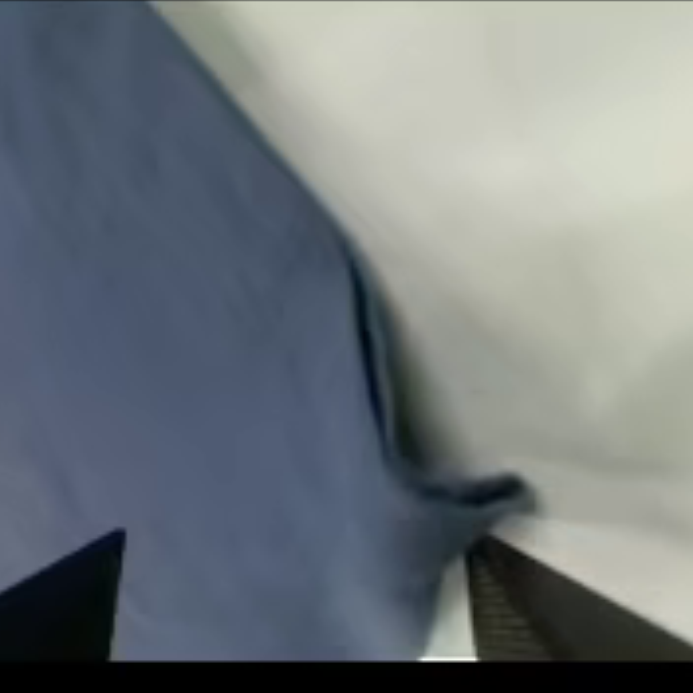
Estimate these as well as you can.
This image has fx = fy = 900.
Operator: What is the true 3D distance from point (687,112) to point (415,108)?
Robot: ~0.041 m
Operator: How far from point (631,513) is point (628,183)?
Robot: ~0.059 m
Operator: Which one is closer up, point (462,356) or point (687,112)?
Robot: point (687,112)
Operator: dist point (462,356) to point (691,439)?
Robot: ~0.041 m
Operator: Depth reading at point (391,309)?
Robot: ~0.173 m
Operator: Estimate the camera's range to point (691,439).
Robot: ~0.150 m
